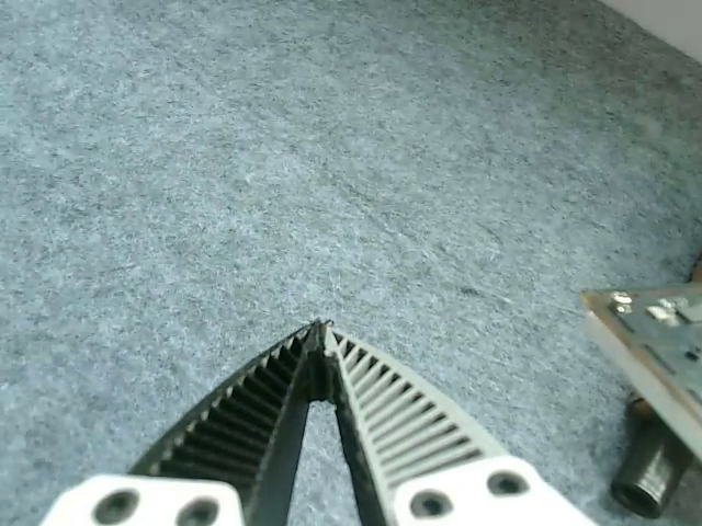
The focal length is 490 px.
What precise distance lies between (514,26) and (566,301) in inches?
8.26

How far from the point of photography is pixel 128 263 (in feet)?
0.639

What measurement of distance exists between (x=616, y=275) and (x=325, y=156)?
0.154 meters

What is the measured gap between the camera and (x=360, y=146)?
25.3cm

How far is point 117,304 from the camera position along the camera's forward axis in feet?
0.608

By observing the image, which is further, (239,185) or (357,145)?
(357,145)

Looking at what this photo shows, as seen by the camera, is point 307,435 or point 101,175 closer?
point 307,435

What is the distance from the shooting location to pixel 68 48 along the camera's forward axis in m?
0.246

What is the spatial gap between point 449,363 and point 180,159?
0.149m

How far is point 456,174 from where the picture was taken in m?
0.256

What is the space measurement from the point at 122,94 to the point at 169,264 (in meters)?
0.098

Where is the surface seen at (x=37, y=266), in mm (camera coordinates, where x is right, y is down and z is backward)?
(-117, 1, -186)

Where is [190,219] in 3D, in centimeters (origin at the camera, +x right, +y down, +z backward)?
(-6.8, -1.9, -21.1)

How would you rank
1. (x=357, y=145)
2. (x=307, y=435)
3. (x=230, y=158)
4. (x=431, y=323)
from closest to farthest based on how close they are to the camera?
(x=307, y=435) < (x=431, y=323) < (x=230, y=158) < (x=357, y=145)

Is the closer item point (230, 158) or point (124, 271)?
point (124, 271)

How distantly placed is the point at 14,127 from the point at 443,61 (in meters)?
0.230

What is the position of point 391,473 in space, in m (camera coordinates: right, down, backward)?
(0.006, 0.033, -0.077)

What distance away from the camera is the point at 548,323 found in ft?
0.721

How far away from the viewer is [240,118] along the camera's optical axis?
9.67 inches

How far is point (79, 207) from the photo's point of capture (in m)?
0.202

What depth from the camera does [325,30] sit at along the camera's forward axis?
0.968 ft

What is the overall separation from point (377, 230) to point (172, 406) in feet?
0.370

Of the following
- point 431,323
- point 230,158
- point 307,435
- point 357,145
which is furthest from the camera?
point 357,145
